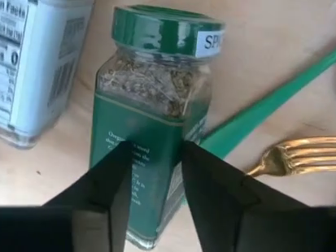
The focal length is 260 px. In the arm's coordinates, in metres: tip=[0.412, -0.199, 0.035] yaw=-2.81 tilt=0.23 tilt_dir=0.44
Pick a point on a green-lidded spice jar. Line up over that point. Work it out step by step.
Green-lidded spice jar: at (152, 114)
Going straight down, the gripper lands at: (158, 153)
Gap right in the picture ≈ -0.001 m
Gap up in the picture ≈ 0.022 m
Picture right, in the arm's axes = (cos(yaw), sin(yaw)) = (cos(-2.81), sin(-2.81)) = (-0.946, -0.326)
Picture up, in the arm's axes = (-sin(yaw), cos(yaw)) = (0.326, -0.946)
Move = gap right × picture right + gap up × picture up = -0.001 × (-0.946, -0.326) + 0.022 × (0.326, -0.946) = (0.008, -0.020) m
Goal = tip + move = (0.412, -0.199) + (0.008, -0.020) = (0.420, -0.219) m
Length of the move = √(0.008² + (-0.020)²) = 0.022 m
Lined up to begin with (within 0.02 m)? 0.022 ≥ 0.02, so no
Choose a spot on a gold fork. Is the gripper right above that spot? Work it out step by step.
Gold fork: at (319, 157)
Going straight down, the gripper lands at: (158, 153)
Gap right in the picture ≈ 0.078 m
Gap up in the picture ≈ -0.014 m
Picture right, in the arm's axes = (cos(yaw), sin(yaw)) = (cos(-2.81), sin(-2.81)) = (-0.946, -0.326)
Picture up, in the arm's axes = (-sin(yaw), cos(yaw)) = (0.326, -0.946)
Move = gap right × picture right + gap up × picture up = 0.078 × (-0.946, -0.326) + (-0.014) × (0.326, -0.946) = (-0.078, -0.012) m
Goal = tip + move = (0.412, -0.199) + (-0.078, -0.012) = (0.334, -0.211) m
Length of the move = √((-0.078)² + (-0.012)²) = 0.079 m
Lined up (within 0.02 m)? 0.079 ≥ 0.02, so no
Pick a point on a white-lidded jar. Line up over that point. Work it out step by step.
White-lidded jar: at (22, 49)
Going straight down, the gripper lands at: (158, 153)
Gap right in the picture ≈ -0.054 m
Gap up in the picture ≈ 0.043 m
Picture right, in the arm's axes = (cos(yaw), sin(yaw)) = (cos(-2.81), sin(-2.81)) = (-0.946, -0.326)
Picture up, in the arm's axes = (-sin(yaw), cos(yaw)) = (0.326, -0.946)
Move = gap right × picture right + gap up × picture up = -0.054 × (-0.946, -0.326) + 0.043 × (0.326, -0.946) = (0.065, -0.023) m
Goal = tip + move = (0.412, -0.199) + (0.065, -0.023) = (0.477, -0.222) m
Length of the move = √(0.065² + (-0.023)²) = 0.069 m
Lined up to begin with (within 0.02 m)? 0.069 ≥ 0.02, so no
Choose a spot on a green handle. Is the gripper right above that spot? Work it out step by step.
Green handle: at (278, 97)
Going straight down, the gripper lands at: (158, 153)
Gap right in the picture ≈ 0.054 m
Gap up in the picture ≈ 0.015 m
Picture right, in the arm's axes = (cos(yaw), sin(yaw)) = (cos(-2.81), sin(-2.81)) = (-0.946, -0.326)
Picture up, in the arm's axes = (-sin(yaw), cos(yaw)) = (0.326, -0.946)
Move = gap right × picture right + gap up × picture up = 0.054 × (-0.946, -0.326) + 0.015 × (0.326, -0.946) = (-0.046, -0.032) m
Goal = tip + move = (0.412, -0.199) + (-0.046, -0.032) = (0.366, -0.231) m
Length of the move = √((-0.046)² + (-0.032)²) = 0.056 m
Lined up (within 0.02 m)? 0.056 ≥ 0.02, so no
